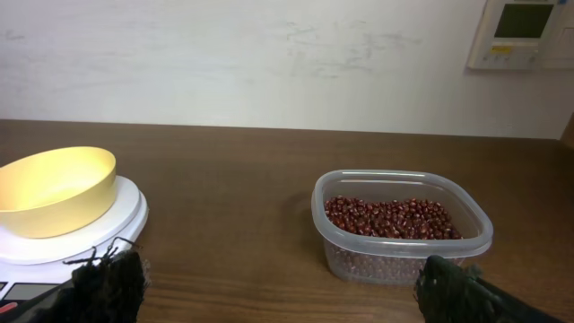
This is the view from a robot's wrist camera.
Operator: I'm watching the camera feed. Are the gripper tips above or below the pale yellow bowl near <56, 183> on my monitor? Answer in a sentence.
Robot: In the photo, the gripper tips are below the pale yellow bowl near <56, 183>.
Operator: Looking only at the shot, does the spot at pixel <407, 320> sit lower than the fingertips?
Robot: Yes.
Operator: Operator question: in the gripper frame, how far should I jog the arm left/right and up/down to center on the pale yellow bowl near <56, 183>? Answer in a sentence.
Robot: To center the pale yellow bowl near <56, 183> on the tool axis, the gripper moves 10.7 inches left and 3.8 inches down.
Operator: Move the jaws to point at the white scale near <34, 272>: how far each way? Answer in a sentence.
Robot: Move 9.1 inches left and 5.2 inches down to align with the white scale near <34, 272>.
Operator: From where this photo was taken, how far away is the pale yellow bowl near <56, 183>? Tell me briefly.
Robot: Depth: 13.5 inches.
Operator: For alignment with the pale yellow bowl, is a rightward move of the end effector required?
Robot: No
